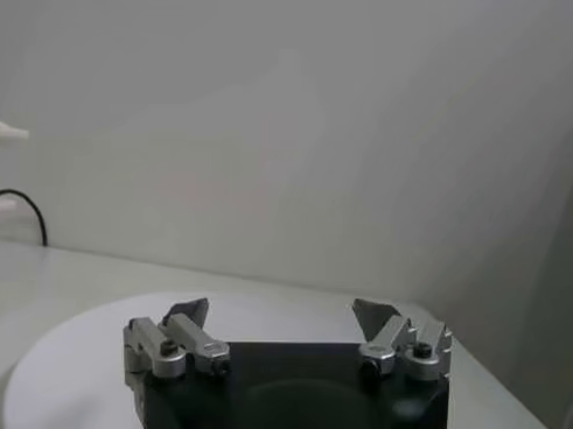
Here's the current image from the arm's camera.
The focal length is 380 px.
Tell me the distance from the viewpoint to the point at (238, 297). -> 52.6 centimetres.
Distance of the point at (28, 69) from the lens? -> 57.0 centimetres.
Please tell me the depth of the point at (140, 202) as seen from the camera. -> 59.4 centimetres.
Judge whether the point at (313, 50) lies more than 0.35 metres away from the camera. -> Yep.
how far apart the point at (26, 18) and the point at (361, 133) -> 54.4 centimetres.
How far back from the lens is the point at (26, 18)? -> 56.0 centimetres.
